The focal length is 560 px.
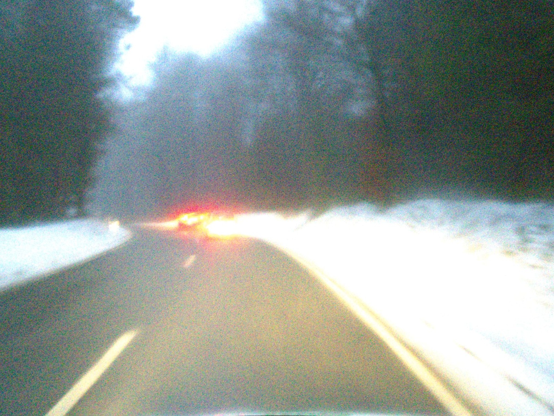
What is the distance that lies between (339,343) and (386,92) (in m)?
19.0

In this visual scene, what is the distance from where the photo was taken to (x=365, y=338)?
20.9 feet

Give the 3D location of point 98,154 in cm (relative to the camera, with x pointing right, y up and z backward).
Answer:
(-1297, 373, -4064)

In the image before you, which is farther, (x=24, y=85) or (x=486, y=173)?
(x=24, y=85)

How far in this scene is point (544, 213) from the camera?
419 inches

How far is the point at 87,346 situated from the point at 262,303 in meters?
3.24

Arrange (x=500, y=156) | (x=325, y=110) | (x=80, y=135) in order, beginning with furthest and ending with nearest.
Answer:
1. (x=80, y=135)
2. (x=325, y=110)
3. (x=500, y=156)

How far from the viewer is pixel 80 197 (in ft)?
135

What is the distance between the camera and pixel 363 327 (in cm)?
696

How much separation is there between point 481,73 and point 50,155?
77.5ft

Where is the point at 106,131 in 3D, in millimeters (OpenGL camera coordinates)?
(-12266, 5278, -40272)

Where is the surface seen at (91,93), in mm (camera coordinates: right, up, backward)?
(-9733, 5712, -29330)

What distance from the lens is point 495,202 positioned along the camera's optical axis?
13.8 meters

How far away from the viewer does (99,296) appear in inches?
381

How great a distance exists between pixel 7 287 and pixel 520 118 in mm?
11516

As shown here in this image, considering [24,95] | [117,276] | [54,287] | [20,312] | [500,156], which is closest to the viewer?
[20,312]

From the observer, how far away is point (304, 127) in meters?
36.7

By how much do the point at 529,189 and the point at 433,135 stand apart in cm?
1341

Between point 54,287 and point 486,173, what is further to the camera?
point 486,173

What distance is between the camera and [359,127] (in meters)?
23.6

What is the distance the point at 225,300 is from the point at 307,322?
2.29 meters

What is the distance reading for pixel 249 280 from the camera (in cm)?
1203

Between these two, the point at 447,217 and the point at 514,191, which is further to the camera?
the point at 447,217
